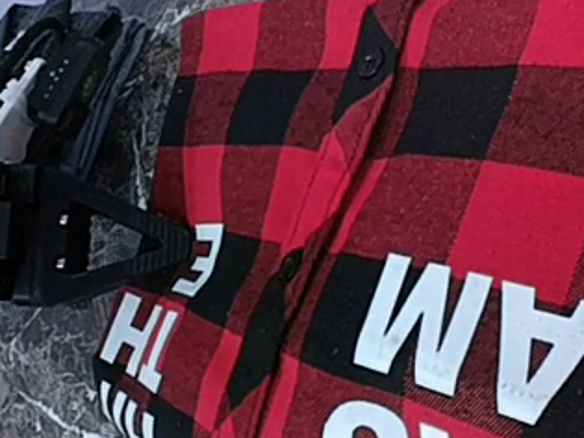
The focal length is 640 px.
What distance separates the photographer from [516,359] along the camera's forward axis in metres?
0.163

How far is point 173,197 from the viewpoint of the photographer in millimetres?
319

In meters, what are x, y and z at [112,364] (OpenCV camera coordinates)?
(-0.090, 0.072, 0.303)

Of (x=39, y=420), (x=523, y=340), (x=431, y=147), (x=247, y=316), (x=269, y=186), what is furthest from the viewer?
(x=39, y=420)

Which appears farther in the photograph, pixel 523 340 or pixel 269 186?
pixel 269 186

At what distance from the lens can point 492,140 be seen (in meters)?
0.194

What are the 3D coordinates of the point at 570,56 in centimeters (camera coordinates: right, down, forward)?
(8.8, -5.3, 18.5)

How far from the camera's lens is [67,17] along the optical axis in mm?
452

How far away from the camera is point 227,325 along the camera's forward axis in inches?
9.96

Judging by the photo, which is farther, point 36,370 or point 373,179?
point 36,370

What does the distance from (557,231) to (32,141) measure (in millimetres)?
256

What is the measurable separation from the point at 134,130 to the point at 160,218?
0.455ft

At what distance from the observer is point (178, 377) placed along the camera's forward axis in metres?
0.261

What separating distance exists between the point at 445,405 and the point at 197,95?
21.2cm

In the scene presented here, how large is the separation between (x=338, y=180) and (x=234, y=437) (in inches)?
3.91

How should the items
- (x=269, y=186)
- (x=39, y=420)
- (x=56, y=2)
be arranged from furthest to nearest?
(x=56, y=2)
(x=39, y=420)
(x=269, y=186)

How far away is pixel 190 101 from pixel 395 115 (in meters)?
0.138

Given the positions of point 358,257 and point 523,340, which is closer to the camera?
point 523,340

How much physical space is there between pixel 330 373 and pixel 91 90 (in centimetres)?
21.5

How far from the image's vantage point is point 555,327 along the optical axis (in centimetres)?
15.9

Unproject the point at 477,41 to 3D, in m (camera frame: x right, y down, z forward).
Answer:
(0.065, -0.063, 0.211)

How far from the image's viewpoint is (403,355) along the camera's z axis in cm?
18.5

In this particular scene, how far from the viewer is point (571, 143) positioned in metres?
0.175
